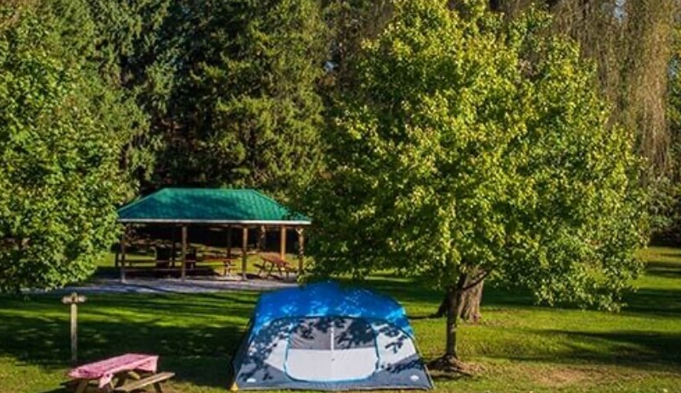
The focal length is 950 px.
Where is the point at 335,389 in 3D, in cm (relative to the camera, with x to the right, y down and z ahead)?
(-7, 286, 1409)

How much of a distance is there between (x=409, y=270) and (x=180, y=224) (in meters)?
18.5

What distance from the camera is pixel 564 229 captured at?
14.8 metres

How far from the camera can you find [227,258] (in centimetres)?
3348

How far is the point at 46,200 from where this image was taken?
14.2 metres

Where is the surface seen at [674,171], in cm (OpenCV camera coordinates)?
(1764, -130, 5008)

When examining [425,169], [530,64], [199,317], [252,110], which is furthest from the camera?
[252,110]

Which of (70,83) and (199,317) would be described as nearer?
(70,83)

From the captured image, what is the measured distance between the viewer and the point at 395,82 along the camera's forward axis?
1502 centimetres

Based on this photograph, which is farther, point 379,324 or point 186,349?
point 186,349

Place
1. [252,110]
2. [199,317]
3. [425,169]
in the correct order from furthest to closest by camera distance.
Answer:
[252,110] > [199,317] > [425,169]

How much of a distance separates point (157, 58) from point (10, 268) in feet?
104

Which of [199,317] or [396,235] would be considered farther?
[199,317]

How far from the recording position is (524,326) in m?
21.5

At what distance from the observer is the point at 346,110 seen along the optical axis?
49.8ft

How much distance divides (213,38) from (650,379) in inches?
1267

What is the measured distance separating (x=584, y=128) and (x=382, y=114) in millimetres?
3189

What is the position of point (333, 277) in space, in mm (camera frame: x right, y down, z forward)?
(-128, 1450, 16891)

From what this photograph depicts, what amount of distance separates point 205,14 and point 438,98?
3384 cm

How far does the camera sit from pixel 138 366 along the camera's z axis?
1359 centimetres

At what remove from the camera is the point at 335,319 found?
567 inches

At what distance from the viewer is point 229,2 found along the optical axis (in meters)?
44.1

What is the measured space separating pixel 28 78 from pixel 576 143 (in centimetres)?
865
